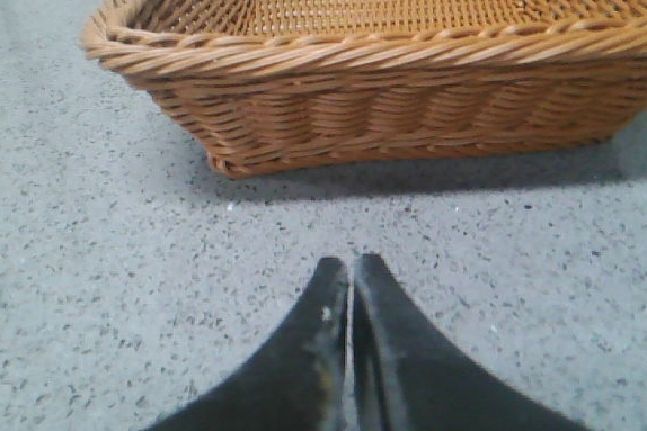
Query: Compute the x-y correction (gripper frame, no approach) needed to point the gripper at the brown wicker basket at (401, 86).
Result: right by 2.1 cm / up by 3.0 cm
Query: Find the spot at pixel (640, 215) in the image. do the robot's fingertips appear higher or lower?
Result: lower
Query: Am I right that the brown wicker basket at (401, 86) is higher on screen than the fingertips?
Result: yes
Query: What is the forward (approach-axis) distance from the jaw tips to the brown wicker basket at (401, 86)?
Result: 9.0 cm
